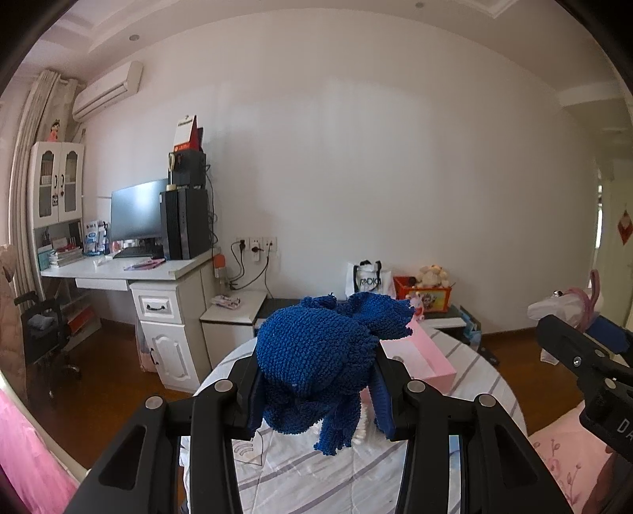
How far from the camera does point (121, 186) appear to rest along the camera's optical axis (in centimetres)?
155.3

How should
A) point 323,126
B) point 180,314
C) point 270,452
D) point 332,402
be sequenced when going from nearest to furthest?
1. point 332,402
2. point 270,452
3. point 180,314
4. point 323,126

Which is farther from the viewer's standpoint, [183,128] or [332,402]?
[183,128]

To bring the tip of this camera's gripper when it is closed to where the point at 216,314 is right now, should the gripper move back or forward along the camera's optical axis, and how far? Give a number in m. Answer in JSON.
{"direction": "forward", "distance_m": 1.254}

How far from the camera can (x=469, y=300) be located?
72.38 inches

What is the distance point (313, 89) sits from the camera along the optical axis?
1.398 metres

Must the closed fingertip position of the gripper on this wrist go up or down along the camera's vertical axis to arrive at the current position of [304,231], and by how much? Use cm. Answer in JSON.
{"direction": "up", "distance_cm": 34.9}

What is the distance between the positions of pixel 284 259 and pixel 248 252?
0.852 feet

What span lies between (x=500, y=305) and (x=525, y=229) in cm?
74.0

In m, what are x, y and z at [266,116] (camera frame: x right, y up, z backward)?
(-0.374, 1.125, -1.454)

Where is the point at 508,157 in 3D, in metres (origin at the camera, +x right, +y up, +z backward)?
(1.605, 1.023, -1.481)

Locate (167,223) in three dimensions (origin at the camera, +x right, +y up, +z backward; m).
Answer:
(-0.892, 0.314, -1.250)

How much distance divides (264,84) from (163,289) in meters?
1.553

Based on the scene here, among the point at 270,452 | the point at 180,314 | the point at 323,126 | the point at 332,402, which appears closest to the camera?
the point at 332,402

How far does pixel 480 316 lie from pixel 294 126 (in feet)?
7.098

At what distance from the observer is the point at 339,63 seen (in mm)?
1330

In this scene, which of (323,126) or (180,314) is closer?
(180,314)

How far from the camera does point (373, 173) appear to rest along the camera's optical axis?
157.1 centimetres

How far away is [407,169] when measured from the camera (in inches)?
61.35

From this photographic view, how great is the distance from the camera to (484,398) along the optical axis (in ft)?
0.202

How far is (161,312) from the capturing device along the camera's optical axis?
3.937ft

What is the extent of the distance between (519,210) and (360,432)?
230.1cm

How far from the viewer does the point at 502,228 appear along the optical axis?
1657mm

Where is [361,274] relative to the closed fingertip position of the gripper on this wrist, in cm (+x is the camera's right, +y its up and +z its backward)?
(27.0, 4.9, -145.2)

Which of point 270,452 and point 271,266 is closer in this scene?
point 270,452

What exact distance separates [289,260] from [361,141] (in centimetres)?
97.6

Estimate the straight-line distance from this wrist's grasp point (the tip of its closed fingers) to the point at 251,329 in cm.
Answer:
129.8
